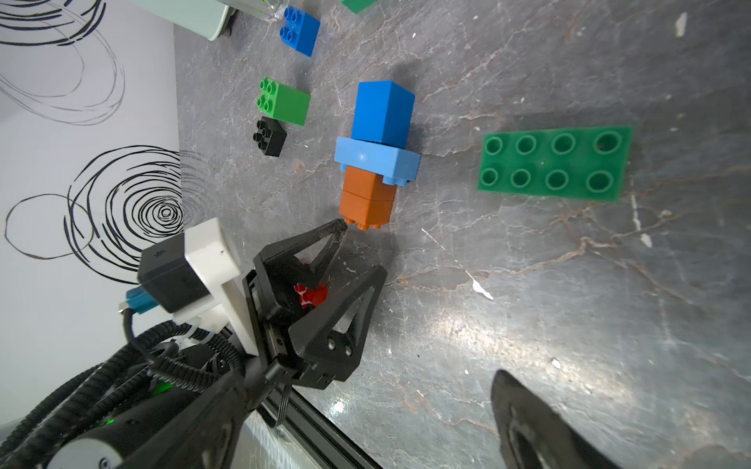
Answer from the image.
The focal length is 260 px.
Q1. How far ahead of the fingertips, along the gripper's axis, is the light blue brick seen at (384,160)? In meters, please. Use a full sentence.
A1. Projected onto the approach axis, the distance from the fingertips to the light blue brick seen at (384,160) comes to 0.128 m.

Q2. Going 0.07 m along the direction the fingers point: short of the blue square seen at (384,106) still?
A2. Yes.

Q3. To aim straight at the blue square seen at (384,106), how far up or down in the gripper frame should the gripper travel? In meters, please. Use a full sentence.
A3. Aligning the fingers with the blue square seen at (384,106), as seen in the wrist camera, takes a vertical move of 0.080 m up.

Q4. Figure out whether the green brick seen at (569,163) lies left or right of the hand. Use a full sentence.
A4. The lateral correction needed for the green brick seen at (569,163) is to the right.

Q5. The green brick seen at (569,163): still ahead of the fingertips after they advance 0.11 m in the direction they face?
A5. No.

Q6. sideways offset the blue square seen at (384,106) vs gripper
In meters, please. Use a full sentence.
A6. The lateral offset of the blue square seen at (384,106) from the gripper fingertips is 0.010 m right.

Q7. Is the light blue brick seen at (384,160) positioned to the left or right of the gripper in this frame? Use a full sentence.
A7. Measured against the claw, the light blue brick seen at (384,160) lies right.

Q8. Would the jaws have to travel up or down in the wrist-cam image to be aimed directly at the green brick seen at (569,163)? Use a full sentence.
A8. In my own camera frame, to point at the green brick seen at (569,163) I have to go up.

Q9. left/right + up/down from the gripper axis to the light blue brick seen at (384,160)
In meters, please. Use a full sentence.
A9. The sideways and vertical offset from the gripper's axis to the light blue brick seen at (384,160) is 0.010 m right and 0.048 m up.

